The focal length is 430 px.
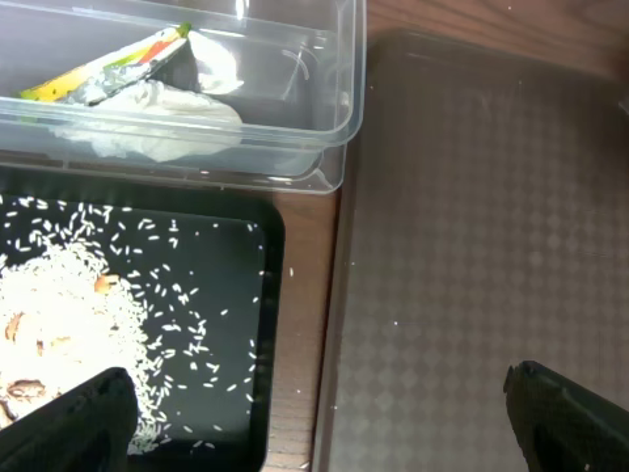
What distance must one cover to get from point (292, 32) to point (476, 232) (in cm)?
22.5

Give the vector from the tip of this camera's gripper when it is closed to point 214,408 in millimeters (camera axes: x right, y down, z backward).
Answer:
(-69, 86, -200)

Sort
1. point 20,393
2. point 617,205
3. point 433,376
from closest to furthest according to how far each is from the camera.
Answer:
point 20,393
point 433,376
point 617,205

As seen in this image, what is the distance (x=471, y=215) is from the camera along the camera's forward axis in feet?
1.164

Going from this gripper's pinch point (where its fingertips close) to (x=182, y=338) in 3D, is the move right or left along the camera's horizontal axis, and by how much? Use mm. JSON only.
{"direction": "left", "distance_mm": 92}

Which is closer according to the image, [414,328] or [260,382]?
[260,382]

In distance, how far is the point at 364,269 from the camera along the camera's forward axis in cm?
33.1

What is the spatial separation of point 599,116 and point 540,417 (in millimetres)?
418

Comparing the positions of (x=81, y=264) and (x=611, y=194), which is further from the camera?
(x=611, y=194)

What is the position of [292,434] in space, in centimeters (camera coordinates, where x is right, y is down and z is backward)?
(-1.5, 14.1, -30.1)

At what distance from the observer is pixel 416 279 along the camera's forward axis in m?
0.337

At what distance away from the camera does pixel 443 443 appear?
0.318 metres

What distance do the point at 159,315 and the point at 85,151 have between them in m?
0.123

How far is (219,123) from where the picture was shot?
0.232 m

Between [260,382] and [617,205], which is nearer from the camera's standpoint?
[260,382]

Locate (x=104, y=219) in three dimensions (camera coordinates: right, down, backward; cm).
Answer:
(-15.0, -1.2, -30.3)

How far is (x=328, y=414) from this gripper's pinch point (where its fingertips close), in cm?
23.1

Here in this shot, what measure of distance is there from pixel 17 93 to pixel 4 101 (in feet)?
0.406

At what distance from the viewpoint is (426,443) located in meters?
0.316

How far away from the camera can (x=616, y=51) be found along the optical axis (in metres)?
0.416

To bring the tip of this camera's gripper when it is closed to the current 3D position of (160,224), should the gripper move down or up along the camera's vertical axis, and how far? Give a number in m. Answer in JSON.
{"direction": "up", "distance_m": 0.042}

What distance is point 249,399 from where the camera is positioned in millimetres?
300

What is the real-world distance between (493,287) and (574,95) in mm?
206

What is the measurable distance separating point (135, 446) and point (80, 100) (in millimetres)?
231

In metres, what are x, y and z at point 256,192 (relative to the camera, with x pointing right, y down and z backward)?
(-0.044, -0.034, -0.326)

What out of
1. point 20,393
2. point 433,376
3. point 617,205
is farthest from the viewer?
point 617,205

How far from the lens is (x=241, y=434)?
0.968 ft
